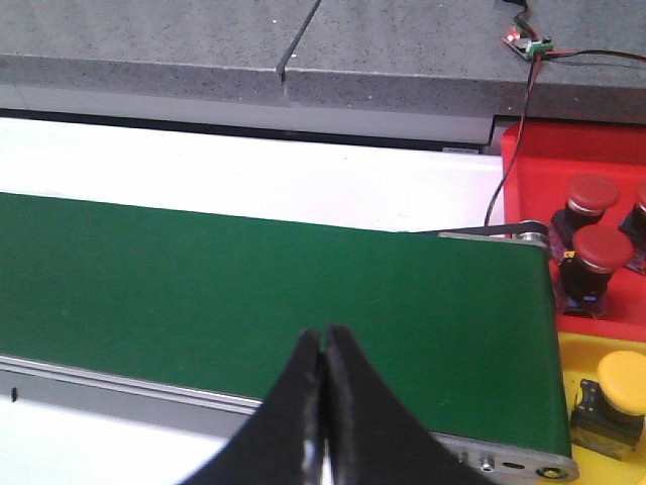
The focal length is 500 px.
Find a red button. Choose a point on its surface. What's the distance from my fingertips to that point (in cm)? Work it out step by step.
Where the fingertips would meet: pixel (332, 367), depth: about 11.7 cm
Red button: pixel (602, 247), depth: about 34.5 cm
Forward = object depth - fingertip depth = 34.5 - 11.7 = 22.8 cm
Right of the fingertips: about 19.1 cm
Down from the fingertips: about -2.1 cm
Distance = sqrt(forward^2 + right^2 + down^2) = sqrt(22.8^2 + 19.1^2 + (-2.1)^2) = 29.8 cm
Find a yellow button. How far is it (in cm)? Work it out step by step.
Position in the image: (622, 369)
Edges: (621, 351), (621, 411)
Span in pixels = 411 - 351 = 60 px
Real span: about 3.4 cm
Depth = focal length * real span / span in pixels = 500 * 3.4 / 60 = 28.3 cm
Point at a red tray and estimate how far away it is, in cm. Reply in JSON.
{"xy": [557, 151], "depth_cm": 51.6}
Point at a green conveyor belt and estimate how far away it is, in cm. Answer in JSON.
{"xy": [174, 297], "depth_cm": 35.6}
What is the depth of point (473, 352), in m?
0.309
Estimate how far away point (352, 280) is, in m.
0.354
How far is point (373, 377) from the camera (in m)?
0.088
